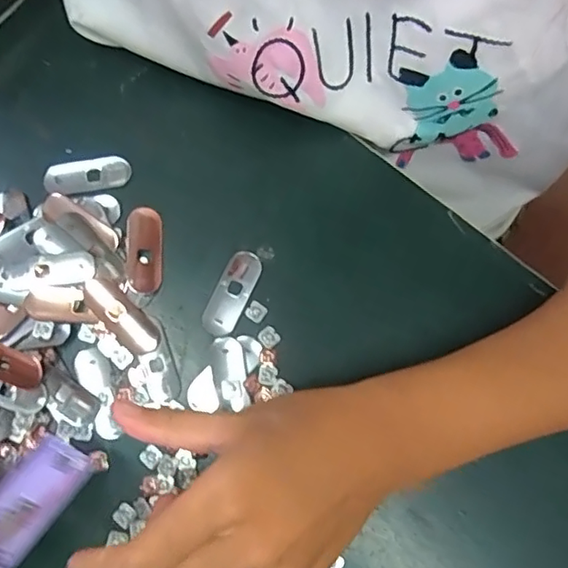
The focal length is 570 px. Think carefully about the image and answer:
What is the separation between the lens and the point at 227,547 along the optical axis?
8.69 inches

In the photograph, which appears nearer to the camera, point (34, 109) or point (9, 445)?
point (9, 445)

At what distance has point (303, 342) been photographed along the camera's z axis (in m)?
0.316

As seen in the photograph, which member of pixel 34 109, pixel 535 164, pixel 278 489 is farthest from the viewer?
pixel 535 164

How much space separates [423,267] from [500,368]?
77 mm

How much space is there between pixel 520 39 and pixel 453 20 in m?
0.032

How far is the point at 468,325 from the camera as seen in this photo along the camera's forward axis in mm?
318

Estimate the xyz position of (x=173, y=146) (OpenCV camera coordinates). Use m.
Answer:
(-0.066, -0.082, 0.341)

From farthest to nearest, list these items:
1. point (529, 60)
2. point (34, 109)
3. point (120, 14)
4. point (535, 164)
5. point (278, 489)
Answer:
point (535, 164) → point (34, 109) → point (120, 14) → point (529, 60) → point (278, 489)

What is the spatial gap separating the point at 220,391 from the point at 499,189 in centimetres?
28.6

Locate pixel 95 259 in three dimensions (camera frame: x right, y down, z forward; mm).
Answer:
(-105, -13, 318)

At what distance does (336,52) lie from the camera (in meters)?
0.301

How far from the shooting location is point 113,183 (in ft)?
1.102

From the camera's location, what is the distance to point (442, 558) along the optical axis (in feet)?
1.004

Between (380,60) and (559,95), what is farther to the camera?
(559,95)

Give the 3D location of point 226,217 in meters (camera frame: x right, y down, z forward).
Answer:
(-0.034, -0.039, 0.335)

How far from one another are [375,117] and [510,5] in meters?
0.097

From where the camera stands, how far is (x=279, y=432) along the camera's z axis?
0.241 meters

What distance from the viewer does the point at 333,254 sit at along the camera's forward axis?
12.90 inches

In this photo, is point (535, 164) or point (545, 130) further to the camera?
point (535, 164)

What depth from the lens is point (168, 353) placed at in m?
0.315

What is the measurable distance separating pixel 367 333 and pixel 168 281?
0.115 metres
